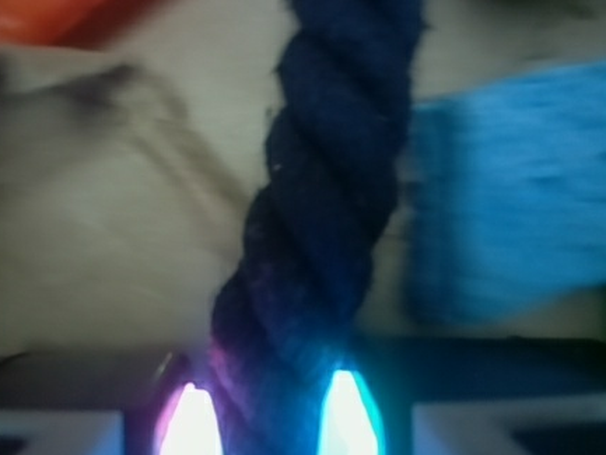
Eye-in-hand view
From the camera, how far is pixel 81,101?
6.3 cm
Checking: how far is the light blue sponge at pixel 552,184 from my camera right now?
5.7 cm
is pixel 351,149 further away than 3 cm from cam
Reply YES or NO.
YES
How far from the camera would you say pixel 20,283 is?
6.4 cm
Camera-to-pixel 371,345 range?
6.9 cm
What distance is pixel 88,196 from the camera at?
6.5 cm
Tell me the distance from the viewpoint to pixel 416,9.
6.8 cm
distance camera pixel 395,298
7.0 cm
